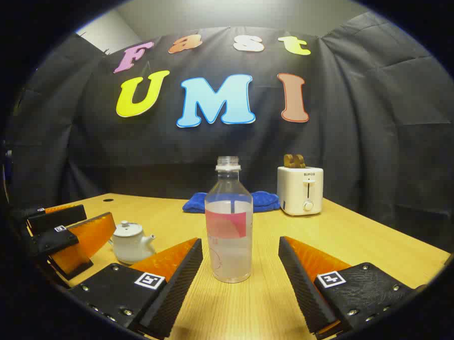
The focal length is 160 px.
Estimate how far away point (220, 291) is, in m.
0.160
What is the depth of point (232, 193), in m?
0.173
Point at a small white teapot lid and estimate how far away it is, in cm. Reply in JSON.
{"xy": [128, 229], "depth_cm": 19.4}
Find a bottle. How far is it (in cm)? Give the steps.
Pixel: (228, 198)
Edge pixels: (205, 219), (252, 219)
Span in pixels = 252 − 205 = 47 px
Actual span ≈ 5.4 cm
Distance from the camera = focal length × actual span / span in pixels = 160 × 5.4 / 47 = 18.4 cm
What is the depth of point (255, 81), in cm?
65.7
